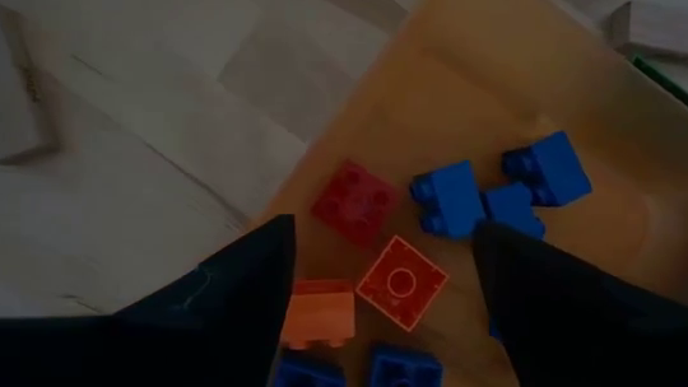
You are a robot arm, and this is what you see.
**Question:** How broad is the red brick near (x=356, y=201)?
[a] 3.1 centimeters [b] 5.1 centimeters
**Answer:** [a] 3.1 centimeters

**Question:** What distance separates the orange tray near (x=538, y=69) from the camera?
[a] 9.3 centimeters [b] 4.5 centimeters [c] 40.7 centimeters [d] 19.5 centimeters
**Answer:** [d] 19.5 centimeters

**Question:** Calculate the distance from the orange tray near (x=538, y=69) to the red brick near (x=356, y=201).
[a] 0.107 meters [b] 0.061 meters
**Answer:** [a] 0.107 meters

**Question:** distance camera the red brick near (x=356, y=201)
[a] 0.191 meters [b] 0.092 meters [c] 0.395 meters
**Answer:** [a] 0.191 meters

